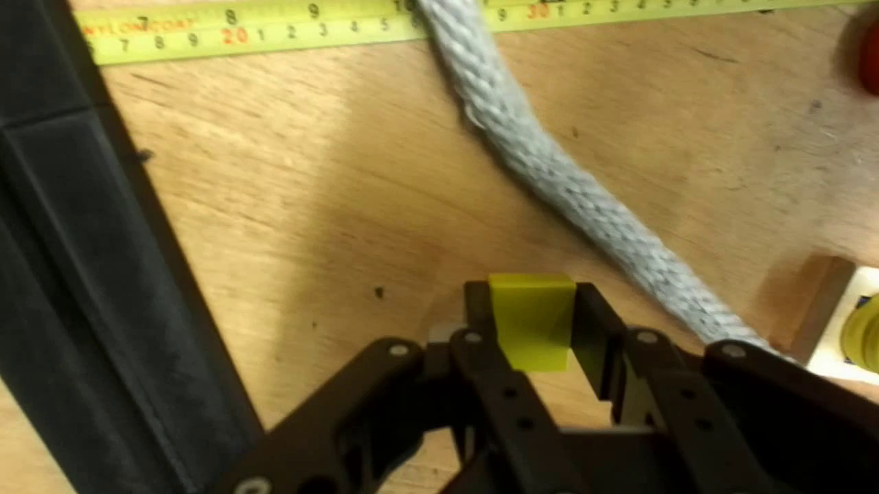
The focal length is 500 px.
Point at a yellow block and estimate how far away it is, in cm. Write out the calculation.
Pixel: (533, 326)
Endpoints: (532, 274), (532, 372)
Size in the image = 372 - 274 = 98 px
Real size ≈ 3.5 cm
Distance = focal length * real size / size in the image = 500 * 3.5 / 98 = 17.9 cm
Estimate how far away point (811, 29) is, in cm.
18.7
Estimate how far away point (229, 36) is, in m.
0.156
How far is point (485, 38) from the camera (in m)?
0.155
